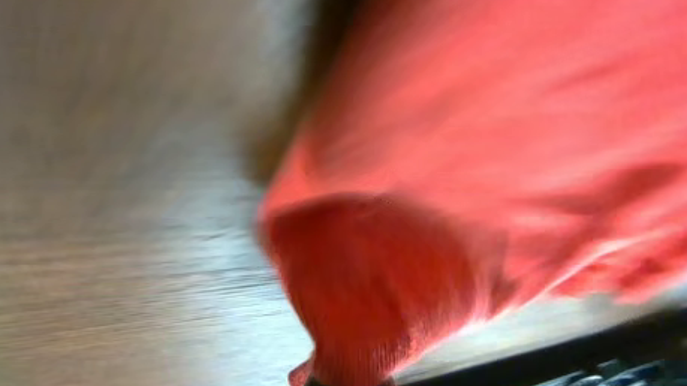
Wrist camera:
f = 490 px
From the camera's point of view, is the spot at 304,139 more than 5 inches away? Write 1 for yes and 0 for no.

0

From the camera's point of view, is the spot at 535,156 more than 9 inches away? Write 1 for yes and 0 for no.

0

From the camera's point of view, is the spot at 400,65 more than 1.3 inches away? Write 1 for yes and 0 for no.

1

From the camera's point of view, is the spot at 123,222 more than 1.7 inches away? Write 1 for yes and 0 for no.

1

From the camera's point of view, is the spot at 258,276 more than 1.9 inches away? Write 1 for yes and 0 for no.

1

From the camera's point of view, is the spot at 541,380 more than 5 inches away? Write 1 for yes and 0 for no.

1

